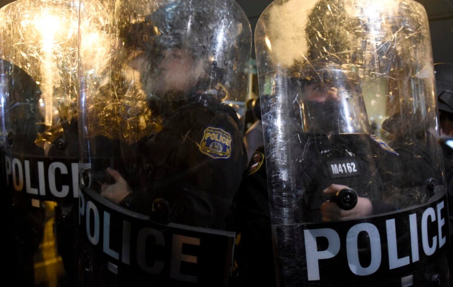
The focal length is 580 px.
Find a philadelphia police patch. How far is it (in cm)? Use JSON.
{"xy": [216, 143], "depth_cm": 218.7}
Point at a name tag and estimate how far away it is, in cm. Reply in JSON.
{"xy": [343, 168], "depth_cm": 197.1}
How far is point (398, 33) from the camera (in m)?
2.05
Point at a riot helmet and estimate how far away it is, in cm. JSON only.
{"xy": [331, 100], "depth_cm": 202.2}
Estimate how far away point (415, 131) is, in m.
2.10
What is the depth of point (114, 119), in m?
2.15
